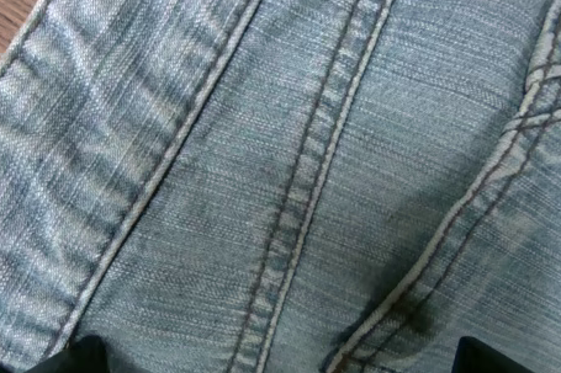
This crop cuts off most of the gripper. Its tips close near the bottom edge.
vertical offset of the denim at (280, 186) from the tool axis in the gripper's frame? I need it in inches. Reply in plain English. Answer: The gripper should go 1.0 inches up.
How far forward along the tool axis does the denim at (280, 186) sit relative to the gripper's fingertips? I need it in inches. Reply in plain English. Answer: About 1.7 inches.
